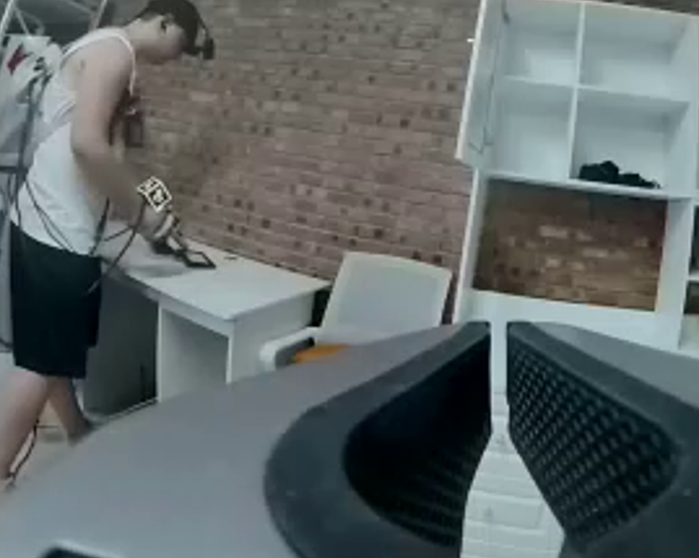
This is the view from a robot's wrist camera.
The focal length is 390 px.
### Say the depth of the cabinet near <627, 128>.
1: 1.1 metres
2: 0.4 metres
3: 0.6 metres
1

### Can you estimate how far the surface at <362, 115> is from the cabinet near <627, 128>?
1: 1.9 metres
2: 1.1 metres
2

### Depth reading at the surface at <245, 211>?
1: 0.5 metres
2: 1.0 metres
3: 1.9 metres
3

